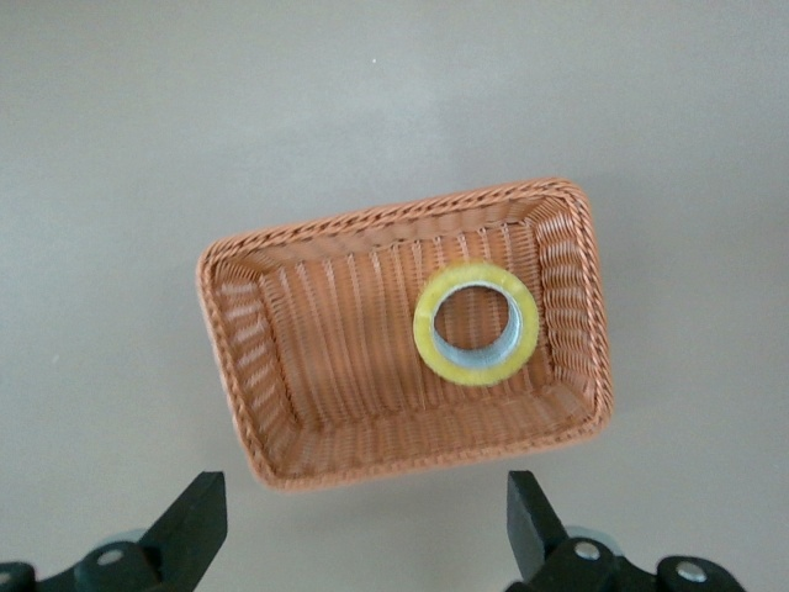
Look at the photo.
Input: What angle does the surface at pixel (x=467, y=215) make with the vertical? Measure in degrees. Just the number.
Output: 20
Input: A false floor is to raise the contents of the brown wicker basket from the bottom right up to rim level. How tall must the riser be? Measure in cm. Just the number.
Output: 6.2
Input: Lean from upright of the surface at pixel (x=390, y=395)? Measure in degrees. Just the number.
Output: 89
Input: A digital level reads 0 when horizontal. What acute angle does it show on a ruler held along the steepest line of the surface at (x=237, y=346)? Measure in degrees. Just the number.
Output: 68
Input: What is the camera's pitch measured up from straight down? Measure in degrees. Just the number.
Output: 10
